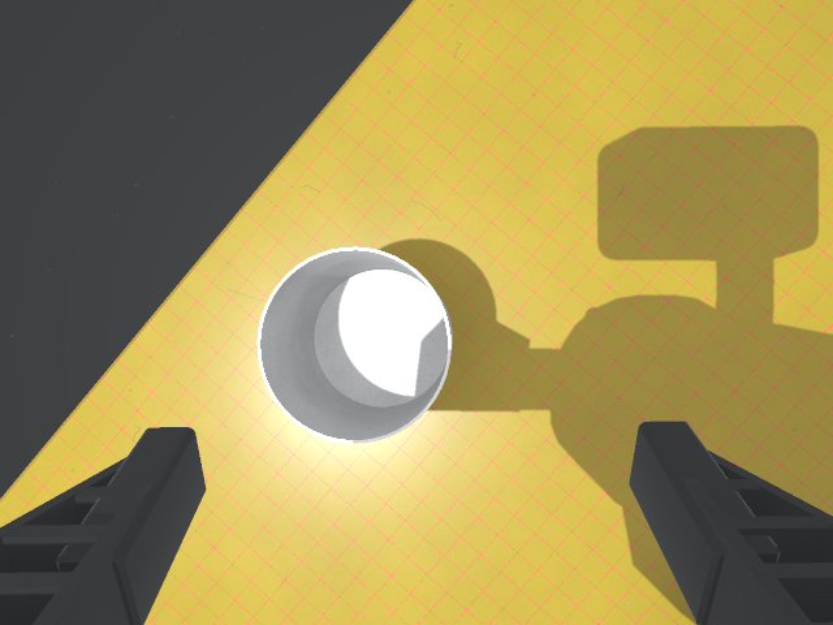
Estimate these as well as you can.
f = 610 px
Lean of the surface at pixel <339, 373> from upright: 90 degrees
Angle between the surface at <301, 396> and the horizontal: 89 degrees
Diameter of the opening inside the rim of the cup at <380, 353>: 5.8 cm
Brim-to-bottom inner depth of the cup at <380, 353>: 6.2 cm
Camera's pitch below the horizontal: 85 degrees
